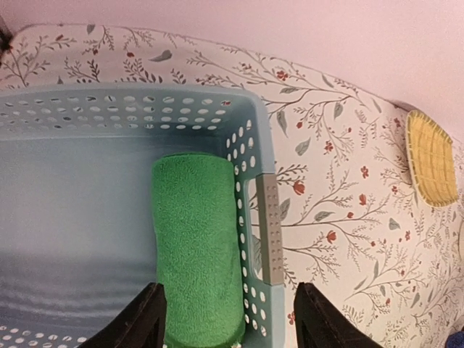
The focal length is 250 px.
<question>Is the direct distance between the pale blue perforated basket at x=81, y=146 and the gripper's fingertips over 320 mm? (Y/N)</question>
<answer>N</answer>
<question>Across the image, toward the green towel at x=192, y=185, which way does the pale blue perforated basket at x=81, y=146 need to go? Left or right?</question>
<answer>right</answer>
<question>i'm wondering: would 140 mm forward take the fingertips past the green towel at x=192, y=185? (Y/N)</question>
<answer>Y</answer>
